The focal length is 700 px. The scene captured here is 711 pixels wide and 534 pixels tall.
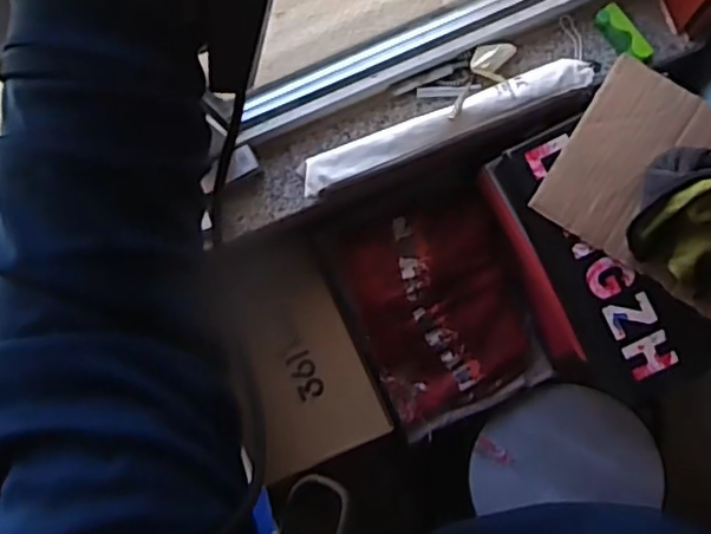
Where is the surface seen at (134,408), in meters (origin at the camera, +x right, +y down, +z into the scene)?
(-0.081, 0.052, 0.256)

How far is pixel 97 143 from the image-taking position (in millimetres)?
270

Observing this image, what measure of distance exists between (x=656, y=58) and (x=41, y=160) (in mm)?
760

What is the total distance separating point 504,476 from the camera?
1.048 metres

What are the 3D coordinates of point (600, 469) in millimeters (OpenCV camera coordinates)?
(363, 300, 1033)

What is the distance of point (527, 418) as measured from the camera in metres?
1.044

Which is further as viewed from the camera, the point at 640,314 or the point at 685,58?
the point at 685,58

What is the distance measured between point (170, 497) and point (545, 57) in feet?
2.406

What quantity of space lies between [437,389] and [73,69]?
2.623 feet

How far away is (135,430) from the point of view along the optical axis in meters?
0.252

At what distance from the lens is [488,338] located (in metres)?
0.993

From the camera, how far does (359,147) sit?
0.827m

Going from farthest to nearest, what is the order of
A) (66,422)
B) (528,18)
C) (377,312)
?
(377,312) → (528,18) → (66,422)

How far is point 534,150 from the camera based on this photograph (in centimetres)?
73.2

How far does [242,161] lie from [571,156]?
0.378 meters

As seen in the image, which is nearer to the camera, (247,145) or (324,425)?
(247,145)

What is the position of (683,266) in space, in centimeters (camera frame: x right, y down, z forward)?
(33.0, -0.1, 70.3)

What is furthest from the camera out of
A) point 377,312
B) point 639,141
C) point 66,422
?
point 377,312

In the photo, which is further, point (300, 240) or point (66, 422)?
point (300, 240)

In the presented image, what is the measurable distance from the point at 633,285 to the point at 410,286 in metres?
0.313

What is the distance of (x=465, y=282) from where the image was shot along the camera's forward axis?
3.202ft

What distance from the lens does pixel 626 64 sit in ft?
2.359

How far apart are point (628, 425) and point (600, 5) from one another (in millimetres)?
586
